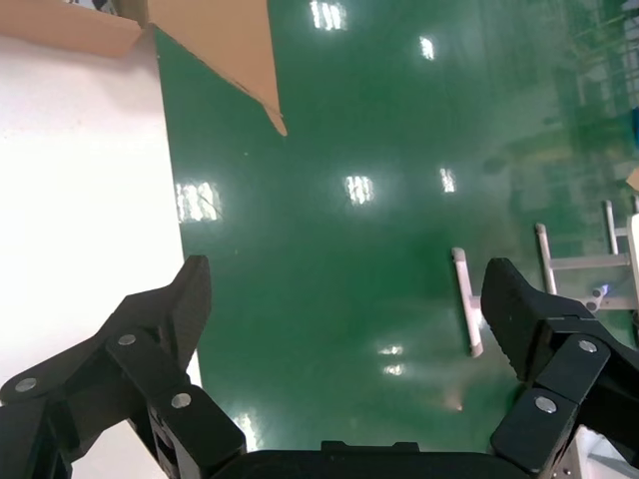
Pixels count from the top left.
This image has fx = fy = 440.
The vector from the surface at (x=44, y=206) to the surface at (x=68, y=90) has a length of 3 in.
The Euclidean distance from the surface at (x=630, y=383) to the surface at (x=64, y=80) measures 14 in.
Measured from the camera, the farther of the surface at (x=537, y=392) and the surface at (x=106, y=451) is the surface at (x=106, y=451).
From the lens, the surface at (x=98, y=146) is about 12 in away.
